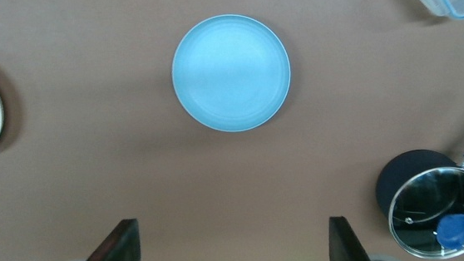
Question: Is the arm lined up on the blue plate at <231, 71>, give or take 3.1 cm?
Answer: no

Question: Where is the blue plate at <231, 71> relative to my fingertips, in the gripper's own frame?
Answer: left 2.9 cm, up 7.0 cm, forward 40.9 cm

